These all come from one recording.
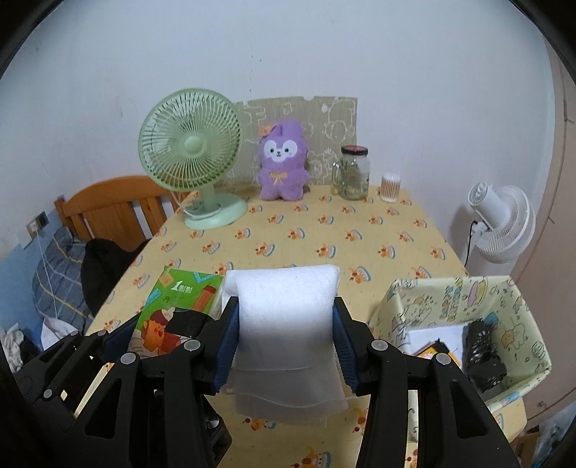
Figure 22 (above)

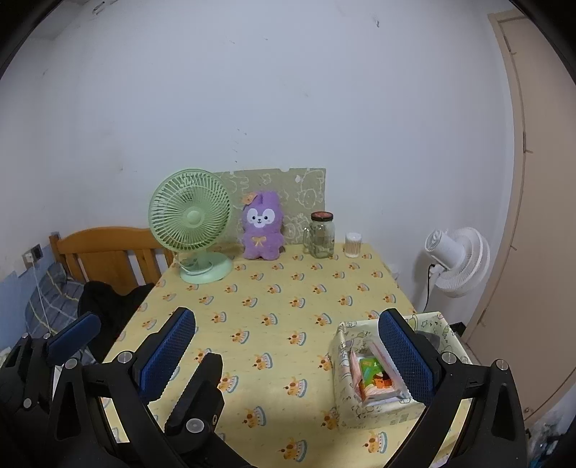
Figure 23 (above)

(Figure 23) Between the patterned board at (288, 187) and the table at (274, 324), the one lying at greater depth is the patterned board.
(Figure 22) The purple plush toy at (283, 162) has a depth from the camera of 21 inches.
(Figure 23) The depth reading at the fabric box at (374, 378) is 10 inches.
